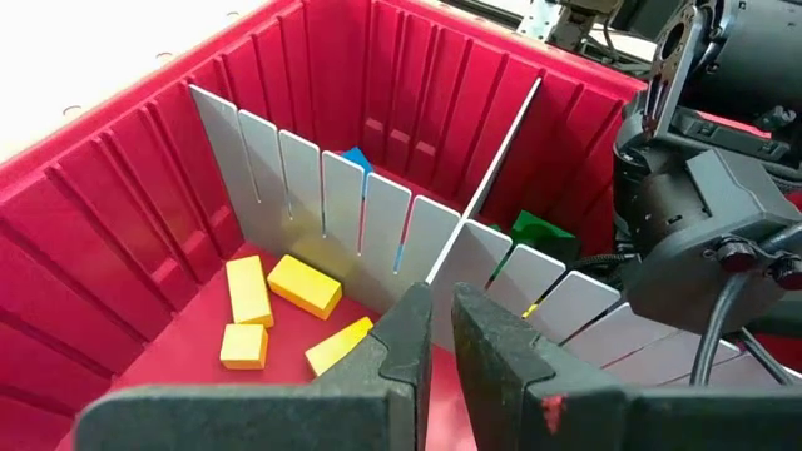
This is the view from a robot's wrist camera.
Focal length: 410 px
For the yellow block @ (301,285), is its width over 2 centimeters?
Yep
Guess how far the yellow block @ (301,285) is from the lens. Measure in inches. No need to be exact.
14 inches
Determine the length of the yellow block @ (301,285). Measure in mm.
63 millimeters
